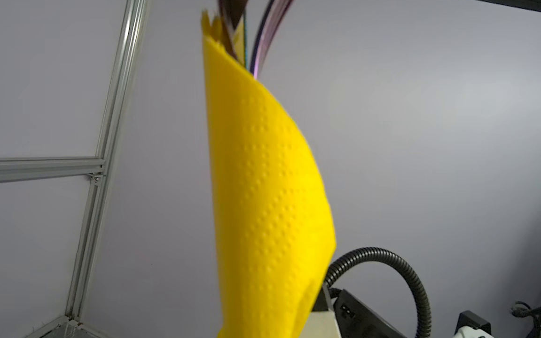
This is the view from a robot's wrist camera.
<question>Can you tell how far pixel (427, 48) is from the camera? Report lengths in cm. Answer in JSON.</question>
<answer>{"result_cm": 68.7}</answer>
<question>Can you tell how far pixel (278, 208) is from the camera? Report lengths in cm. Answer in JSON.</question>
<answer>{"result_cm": 6.4}</answer>
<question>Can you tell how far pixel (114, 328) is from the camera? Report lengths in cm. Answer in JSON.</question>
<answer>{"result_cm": 80.0}</answer>
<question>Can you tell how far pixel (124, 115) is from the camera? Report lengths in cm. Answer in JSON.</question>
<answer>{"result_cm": 78.7}</answer>
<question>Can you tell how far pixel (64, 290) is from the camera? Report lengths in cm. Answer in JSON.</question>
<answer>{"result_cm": 78.2}</answer>
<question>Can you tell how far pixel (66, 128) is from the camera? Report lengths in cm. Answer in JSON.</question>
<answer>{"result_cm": 67.0}</answer>
